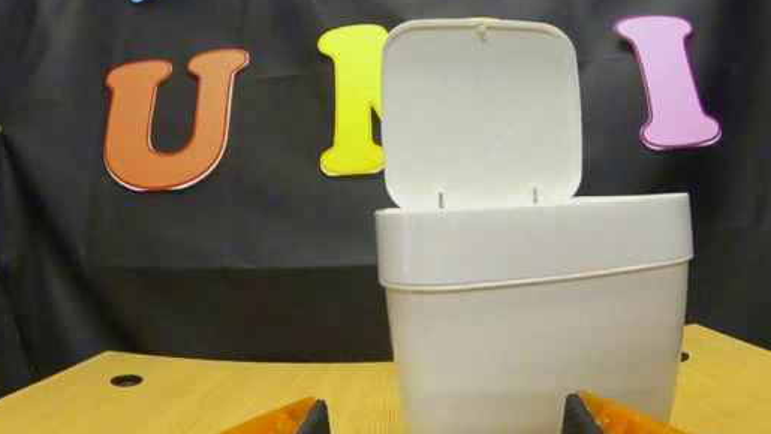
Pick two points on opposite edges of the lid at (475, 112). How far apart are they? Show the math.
Physical size ≈ 18.0 cm
Edge pixels: (381, 116), (580, 109)
Apparent size = sqrt((580 - 381)^2 + (116 - 109)^2) = 199 px
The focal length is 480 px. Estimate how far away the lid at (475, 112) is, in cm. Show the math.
Depth = focal length * physical size / apparent size = 480 * 18.0 / 199 = 43.4 cm
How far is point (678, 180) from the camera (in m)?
0.802
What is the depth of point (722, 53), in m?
0.775
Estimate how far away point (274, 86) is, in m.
0.739
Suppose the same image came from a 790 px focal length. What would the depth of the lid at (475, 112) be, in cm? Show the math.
Depth = focal length * physical size / apparent size = 790 * 18.0 / 199 = 71.5 cm
